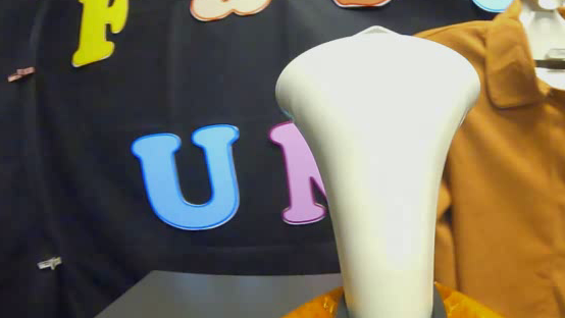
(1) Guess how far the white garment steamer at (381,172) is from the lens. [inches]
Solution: 4.4
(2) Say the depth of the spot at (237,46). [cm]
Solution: 86.9
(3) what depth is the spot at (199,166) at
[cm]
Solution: 90.9
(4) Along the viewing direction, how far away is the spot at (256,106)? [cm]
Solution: 88.2
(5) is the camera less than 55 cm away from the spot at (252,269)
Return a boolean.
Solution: False
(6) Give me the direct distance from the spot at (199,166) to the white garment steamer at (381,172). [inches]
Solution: 33.2
